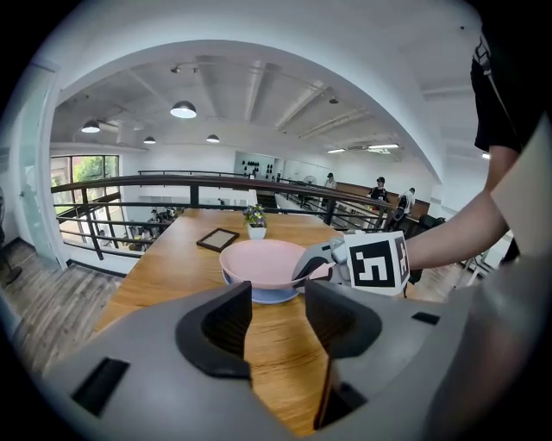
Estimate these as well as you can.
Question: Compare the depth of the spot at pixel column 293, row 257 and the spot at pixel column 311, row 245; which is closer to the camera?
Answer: The closer one is the spot at pixel column 293, row 257.

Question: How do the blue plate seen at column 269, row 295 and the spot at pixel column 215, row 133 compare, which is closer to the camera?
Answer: The closer one is the blue plate seen at column 269, row 295.

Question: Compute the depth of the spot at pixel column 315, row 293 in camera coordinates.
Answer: Depth: 0.079 m.

